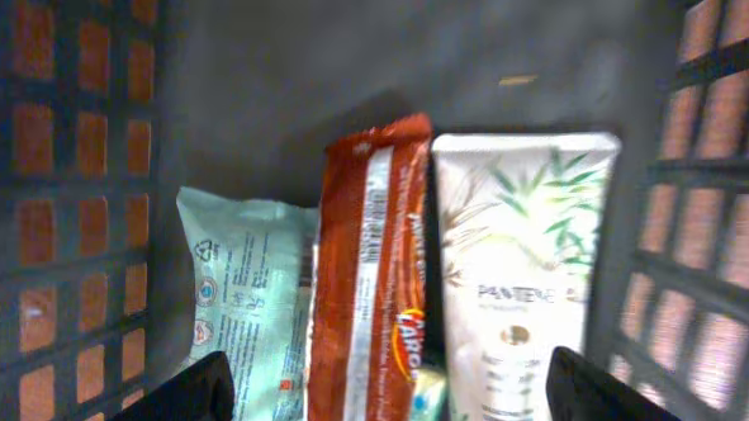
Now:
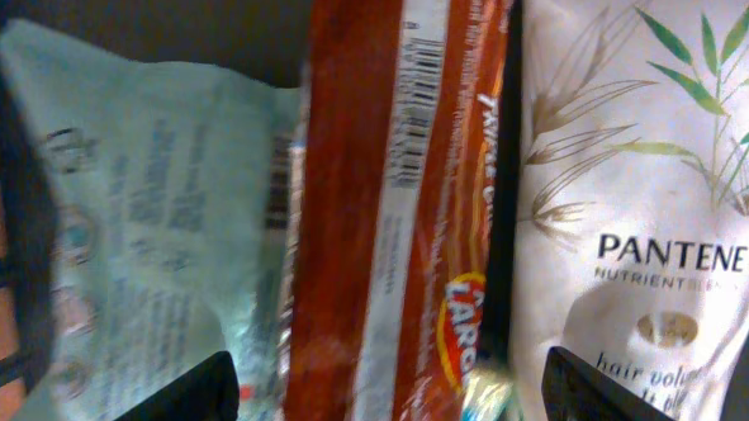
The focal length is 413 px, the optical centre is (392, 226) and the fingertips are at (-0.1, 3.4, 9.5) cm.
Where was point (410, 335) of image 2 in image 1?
[376, 342]
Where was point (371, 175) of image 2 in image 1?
[352, 257]
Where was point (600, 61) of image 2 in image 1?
[472, 193]
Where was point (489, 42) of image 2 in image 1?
[412, 187]
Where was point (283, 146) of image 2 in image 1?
[308, 242]
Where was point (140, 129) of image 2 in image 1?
[238, 238]
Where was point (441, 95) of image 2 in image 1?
[387, 216]
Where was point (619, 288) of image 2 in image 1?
[489, 314]
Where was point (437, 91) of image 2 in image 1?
[385, 214]
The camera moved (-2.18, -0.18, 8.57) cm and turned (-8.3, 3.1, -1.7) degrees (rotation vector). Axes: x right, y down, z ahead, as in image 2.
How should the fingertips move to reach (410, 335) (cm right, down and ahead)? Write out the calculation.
Same point in image 1: (376, 342)
Lens distortion: small
Corrected for the turn = (376, 342) rotated by (8.3, -3.1, 1.7) degrees = (352, 279)
Disparity in x = 352 - 410 = -58 px
Pixels from centre = 352 - 392 = -40 px
Depth = (focal length * move right - pixels from centre * move ahead) / disparity = (413 * (-2.18) - (-40) * 8.57) / (-58) = (-900.34 - (-342.8)) / (-58) = -557.54 / (-58) = 9.6 cm
Right of the camera = (x - centre x) * depth / focal length = (410 - 392) * 9.6 / 413 = 0.4 cm
Down from the camera = (y - centre y) * depth / focal length = (335 - 226) * 9.6 / 413 = 2.5 cm
From the fingertips = (right, down, depth) - fingertips = (0.4, 2.5, 9.6) - (-0.1, 3.4, 9.5) = (0.5, -0.9, 0.1) cm
Between the fingers? yes
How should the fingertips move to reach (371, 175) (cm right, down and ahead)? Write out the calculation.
Same point in image 1: (352, 257)
Lens distortion: small
Corrected for the turn = (352, 257) rotated by (8.3, -3.1, 1.7) degrees = (329, 196)
Disparity in x = 329 - 371 = -42 px
Pixels from centre = 329 - 392 = -63 px
Depth = (focal length * move right - pixels from centre * move ahead) / disparity = (413 * (-2.18) - (-63) * 8.57) / (-42) = (-900.34 - (-539.91)) / (-42) = -360.43 / (-42) = 8.6 cm
Right of the camera = (x - centre x) * depth / focal length = (371 - 392) * 8.6 / 413 = -0.4 cm
Down from the camera = (y - centre y) * depth / focal length = (175 - 226) * 8.6 / 413 = -1.1 cm
From the fingertips = (right, down, depth) - fingertips = (-0.4, -1.1, 8.6) - (-0.1, 3.4, 9.5) = (-0.3, -4.5, -0.9) cm
Between the fingers? no
